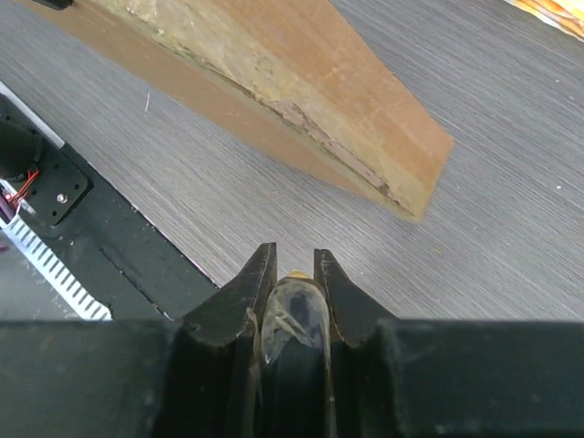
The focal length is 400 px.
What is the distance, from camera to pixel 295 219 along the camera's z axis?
410 mm

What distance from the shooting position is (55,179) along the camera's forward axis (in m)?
0.466

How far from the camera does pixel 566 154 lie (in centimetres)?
36.7

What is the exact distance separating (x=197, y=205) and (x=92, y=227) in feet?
0.420

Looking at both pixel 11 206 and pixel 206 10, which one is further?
pixel 11 206

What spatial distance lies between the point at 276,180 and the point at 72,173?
24.4cm

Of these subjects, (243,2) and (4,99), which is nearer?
(243,2)

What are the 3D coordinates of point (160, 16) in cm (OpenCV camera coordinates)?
(-4.5, -7.0, 13.4)

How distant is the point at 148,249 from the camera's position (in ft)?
1.435

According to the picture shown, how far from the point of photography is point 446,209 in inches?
15.02

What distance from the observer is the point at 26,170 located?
0.463 meters

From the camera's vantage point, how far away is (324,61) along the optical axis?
17.0cm

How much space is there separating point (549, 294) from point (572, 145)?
0.145 m

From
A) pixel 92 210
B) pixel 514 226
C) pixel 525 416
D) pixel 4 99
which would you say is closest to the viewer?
pixel 525 416

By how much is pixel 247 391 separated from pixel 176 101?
0.444 meters

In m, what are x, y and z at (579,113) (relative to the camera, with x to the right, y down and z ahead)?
(0.280, -0.103, 0.369)

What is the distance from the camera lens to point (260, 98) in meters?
0.164

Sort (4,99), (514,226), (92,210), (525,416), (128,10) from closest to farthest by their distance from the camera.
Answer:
(525,416)
(128,10)
(514,226)
(92,210)
(4,99)

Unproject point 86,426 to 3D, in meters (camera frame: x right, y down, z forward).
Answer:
(-0.015, 0.016, 0.030)

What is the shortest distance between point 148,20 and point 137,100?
0.369 metres

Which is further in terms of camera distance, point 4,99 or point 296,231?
point 4,99

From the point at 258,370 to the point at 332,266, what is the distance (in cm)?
4.8

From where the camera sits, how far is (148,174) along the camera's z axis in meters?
0.451
